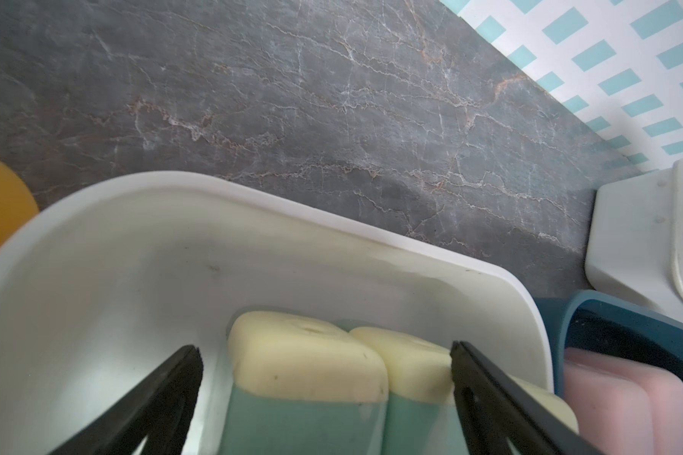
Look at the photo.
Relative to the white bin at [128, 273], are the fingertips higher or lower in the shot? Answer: lower
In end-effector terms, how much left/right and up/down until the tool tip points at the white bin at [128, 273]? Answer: left by 3.8 inches, up by 0.4 inches
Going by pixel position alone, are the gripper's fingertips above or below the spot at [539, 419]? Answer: above
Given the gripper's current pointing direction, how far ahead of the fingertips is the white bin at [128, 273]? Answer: 1.4 inches
